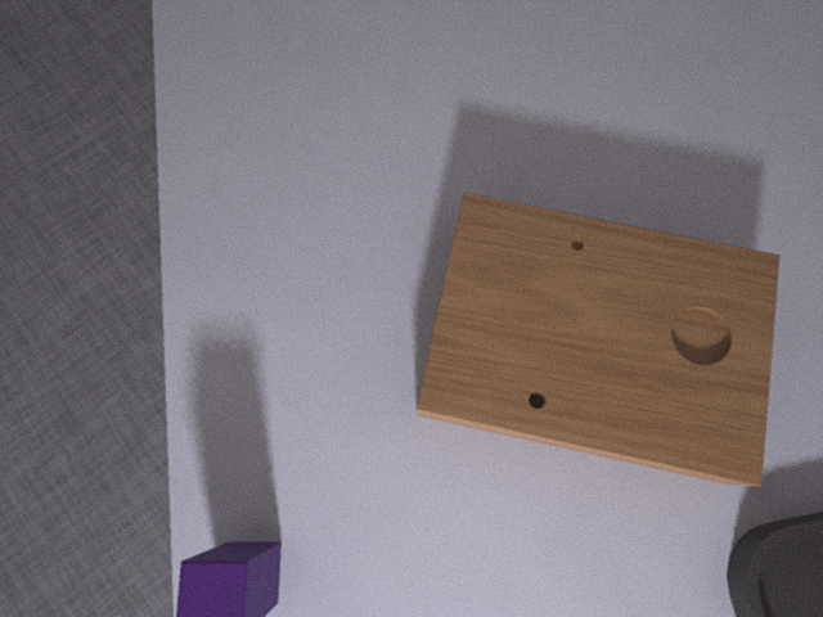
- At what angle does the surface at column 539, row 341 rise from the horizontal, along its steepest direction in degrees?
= 0
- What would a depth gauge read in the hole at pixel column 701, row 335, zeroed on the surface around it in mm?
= 6
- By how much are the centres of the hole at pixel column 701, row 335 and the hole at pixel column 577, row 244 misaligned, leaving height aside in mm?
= 74
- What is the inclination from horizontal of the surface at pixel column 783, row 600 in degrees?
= 0
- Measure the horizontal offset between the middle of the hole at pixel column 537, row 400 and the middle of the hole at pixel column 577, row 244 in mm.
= 82
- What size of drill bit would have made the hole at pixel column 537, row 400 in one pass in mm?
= 8
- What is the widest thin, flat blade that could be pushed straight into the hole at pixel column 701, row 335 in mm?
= 29
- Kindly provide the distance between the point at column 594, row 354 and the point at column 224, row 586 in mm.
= 194
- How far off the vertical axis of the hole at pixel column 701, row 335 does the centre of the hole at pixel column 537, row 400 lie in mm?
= 88
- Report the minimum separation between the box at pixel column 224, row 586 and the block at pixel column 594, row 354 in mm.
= 93
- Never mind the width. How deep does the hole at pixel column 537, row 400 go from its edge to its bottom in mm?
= 13
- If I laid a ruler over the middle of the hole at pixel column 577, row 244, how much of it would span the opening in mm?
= 6
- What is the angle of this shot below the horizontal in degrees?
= 76
